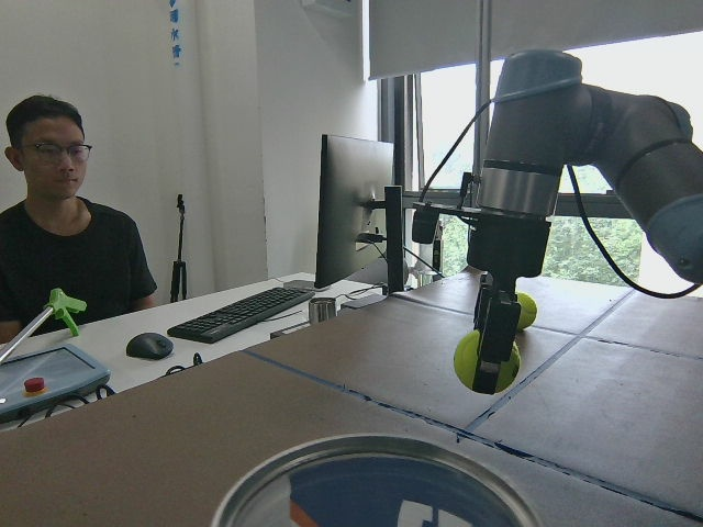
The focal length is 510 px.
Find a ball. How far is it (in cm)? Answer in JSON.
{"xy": [528, 306], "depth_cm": 87.0}
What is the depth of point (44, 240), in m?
1.326
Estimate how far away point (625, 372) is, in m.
0.709
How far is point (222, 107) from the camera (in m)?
2.438
